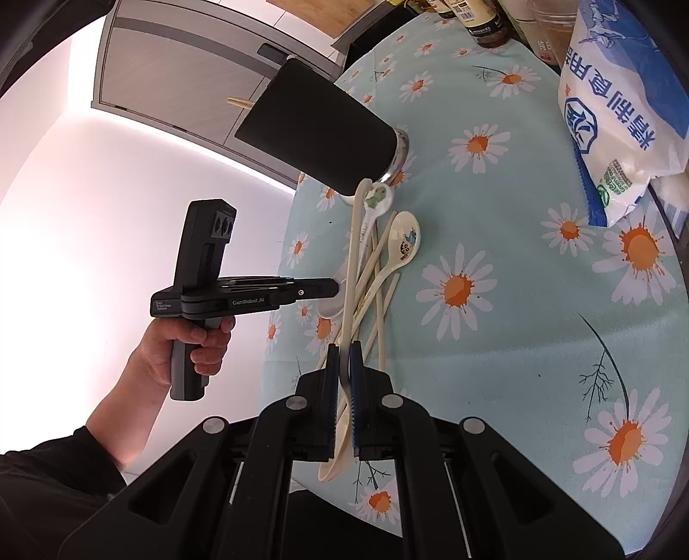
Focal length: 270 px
What's farther from the viewpoint: the spot at pixel [395, 182] or the spot at pixel [245, 349]?
Answer:
The spot at pixel [245, 349], by depth.
checking depth order, the spot at pixel [421, 396] or the spot at pixel [414, 160] nearer the camera?
Answer:
The spot at pixel [421, 396] sits closer.
How far back from the lens is the spot at pixel [320, 419]?
Answer:
Roughly 7.4 cm.
Which of the spot at pixel [164, 275] and the spot at pixel [410, 282] is the camera farther from?
Answer:
The more distant is the spot at pixel [164, 275].
Based on this photo, what's the distance between the spot at pixel [164, 275] and the spot at pixel [320, 419]?
Answer:
Just about 147.4 cm.
distance the spot at pixel [414, 160] and the spot at pixel [245, 349]
Answer:
About 144.7 cm apart.
